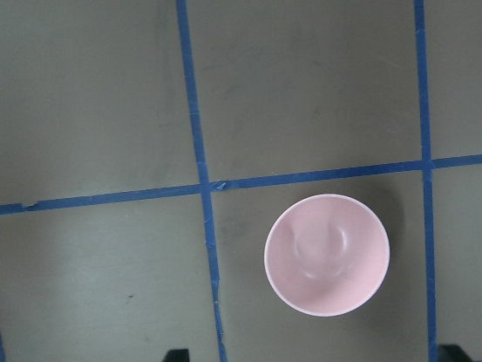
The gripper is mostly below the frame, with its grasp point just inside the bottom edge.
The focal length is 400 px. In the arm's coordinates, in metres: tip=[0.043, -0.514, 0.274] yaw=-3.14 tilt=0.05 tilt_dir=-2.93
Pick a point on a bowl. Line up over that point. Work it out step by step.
Bowl: pixel (326, 257)
Spot straight below the gripper: (282, 244)
Offset right in the picture ≈ 0.047 m
Offset up in the picture ≈ -0.018 m
Picture right, in the arm's axes = (cos(yaw), sin(yaw)) = (cos(-3.14), sin(-3.14)) = (-1.000, -0.002)
Picture up, in the arm's axes = (-sin(yaw), cos(yaw)) = (0.002, -1.000)
Move = offset right × picture right + offset up × picture up = 0.047 × (-1.000, -0.002) + (-0.018) × (0.002, -1.000) = (-0.047, 0.018) m
New position = tip + move = (0.043, -0.514) + (-0.047, 0.018) = (-0.004, -0.496) m
Length of the move = √((-0.047)² + 0.018²) = 0.050 m
Already lined up (within 0.02 m)? 0.050 ≥ 0.02, so no
